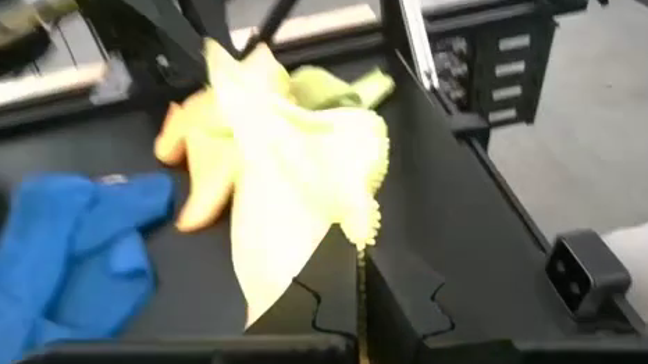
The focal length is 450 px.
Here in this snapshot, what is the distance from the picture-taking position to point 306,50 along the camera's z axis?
2.200 feet

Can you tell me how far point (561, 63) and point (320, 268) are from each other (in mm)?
2327

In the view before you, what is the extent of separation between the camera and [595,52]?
6.844ft

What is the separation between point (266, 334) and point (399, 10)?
61.3 centimetres

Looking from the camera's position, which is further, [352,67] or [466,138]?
[352,67]

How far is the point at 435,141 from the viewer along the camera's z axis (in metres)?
0.492

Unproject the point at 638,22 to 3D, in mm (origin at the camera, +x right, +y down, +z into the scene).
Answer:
(1567, -793, 2228)

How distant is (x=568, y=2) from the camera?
2.162 feet

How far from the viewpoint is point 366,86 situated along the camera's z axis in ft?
1.765

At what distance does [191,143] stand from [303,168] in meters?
0.405

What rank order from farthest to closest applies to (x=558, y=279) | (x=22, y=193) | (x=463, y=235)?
(x=22, y=193) → (x=463, y=235) → (x=558, y=279)

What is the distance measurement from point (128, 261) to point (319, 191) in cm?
36.2

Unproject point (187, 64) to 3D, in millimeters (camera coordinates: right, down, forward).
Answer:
(-58, -49, 186)

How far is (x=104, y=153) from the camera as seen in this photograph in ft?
1.885

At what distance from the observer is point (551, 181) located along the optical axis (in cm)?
155.5

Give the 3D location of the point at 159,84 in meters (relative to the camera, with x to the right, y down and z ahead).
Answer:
(-0.238, -0.142, 0.640)

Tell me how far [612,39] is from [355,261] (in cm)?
257.5

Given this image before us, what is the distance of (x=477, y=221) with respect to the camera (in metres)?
0.405

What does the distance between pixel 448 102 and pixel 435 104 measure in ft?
0.052

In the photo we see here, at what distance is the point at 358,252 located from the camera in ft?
0.297

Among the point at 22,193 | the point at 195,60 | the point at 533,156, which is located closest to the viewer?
the point at 195,60

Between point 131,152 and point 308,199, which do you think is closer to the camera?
point 308,199
